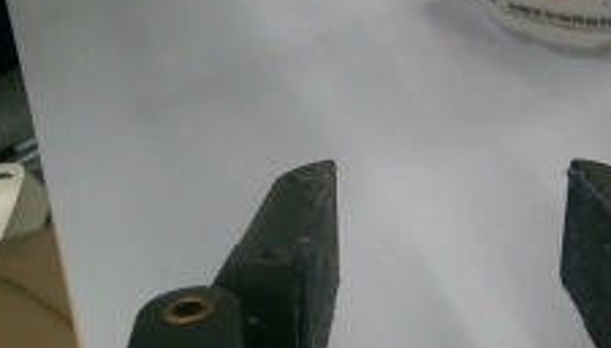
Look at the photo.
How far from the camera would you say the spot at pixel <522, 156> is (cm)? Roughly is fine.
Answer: Depth: 20 cm.
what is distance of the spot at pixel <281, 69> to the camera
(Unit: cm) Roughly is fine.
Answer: 27 cm, roughly.
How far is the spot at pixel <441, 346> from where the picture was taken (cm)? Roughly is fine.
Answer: Approximately 18 cm.
